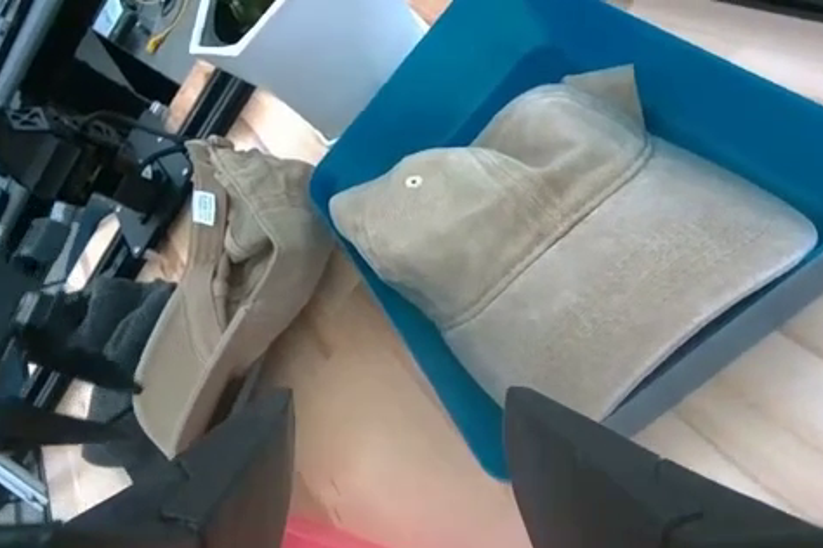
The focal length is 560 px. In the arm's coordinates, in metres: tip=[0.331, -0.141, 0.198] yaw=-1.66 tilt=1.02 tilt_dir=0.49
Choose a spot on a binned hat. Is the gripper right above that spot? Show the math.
Binned hat: at (584, 226)
Going straight down, the gripper lands at: (683, 504)
Error right in the image: about 0.005 m (as if seen from straight overhead; perspective puts the point's pixel left of the landing spot)
Error up in the image: about 0.104 m
Image right, in the arm's axes = (cos(yaw), sin(yaw)) = (cos(-1.66), sin(-1.66)) = (-0.089, -0.996)
Image up, in the arm's axes = (-sin(yaw), cos(yaw)) = (0.996, -0.089)
Move = error right * image right + error up * image up = 0.005 * (-0.089, -0.996) + 0.104 * (0.996, -0.089) = (0.103, -0.014) m
New position = tip + move = (0.331, -0.141) + (0.103, -0.014) = (0.434, -0.155) m
Distance to move = sqrt(0.103^2 + (-0.014)^2) = 0.104 m
Lined up (within 0.02 m)? 0.104 >= 0.02, so no
